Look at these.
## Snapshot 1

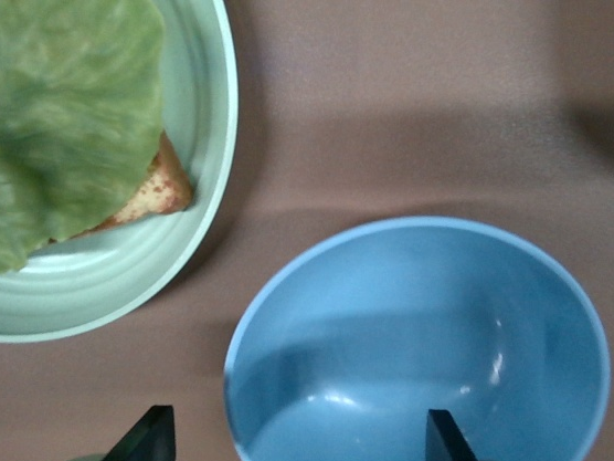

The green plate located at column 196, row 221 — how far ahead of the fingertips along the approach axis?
approx. 1.0 centimeters

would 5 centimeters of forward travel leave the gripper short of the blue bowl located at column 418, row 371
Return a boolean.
false

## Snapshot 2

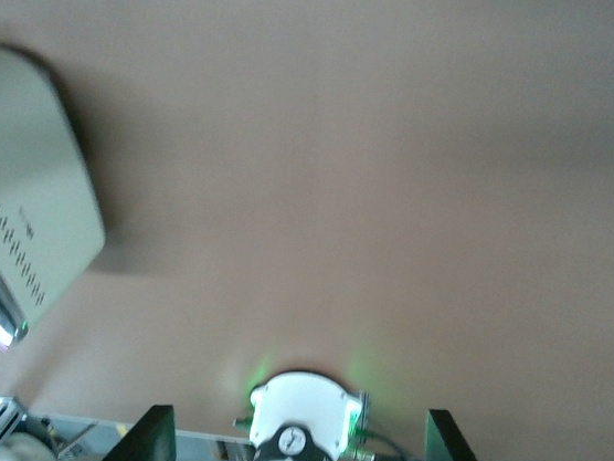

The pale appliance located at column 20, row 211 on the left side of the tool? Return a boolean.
true

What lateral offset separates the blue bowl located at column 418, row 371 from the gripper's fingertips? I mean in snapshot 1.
right 5.3 centimeters

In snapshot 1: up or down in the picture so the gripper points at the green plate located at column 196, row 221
up

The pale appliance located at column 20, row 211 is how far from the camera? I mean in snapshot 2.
approx. 39.5 centimeters

